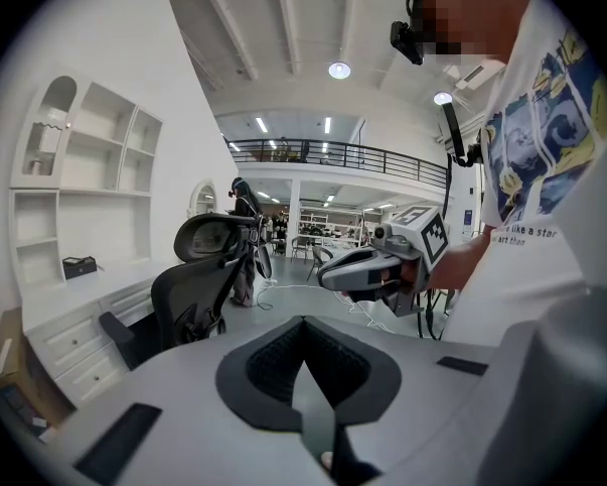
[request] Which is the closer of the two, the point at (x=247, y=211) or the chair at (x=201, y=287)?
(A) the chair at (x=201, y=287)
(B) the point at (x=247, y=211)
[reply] A
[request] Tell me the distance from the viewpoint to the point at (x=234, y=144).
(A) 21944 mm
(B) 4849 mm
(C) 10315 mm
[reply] B
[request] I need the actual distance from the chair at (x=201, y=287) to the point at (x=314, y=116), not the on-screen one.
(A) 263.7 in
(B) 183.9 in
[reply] A
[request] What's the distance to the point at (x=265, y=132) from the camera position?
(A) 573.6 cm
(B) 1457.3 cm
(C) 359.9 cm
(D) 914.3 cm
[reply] A
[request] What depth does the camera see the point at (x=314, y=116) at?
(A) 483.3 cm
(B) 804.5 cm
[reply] A
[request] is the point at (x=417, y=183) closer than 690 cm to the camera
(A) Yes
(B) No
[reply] A
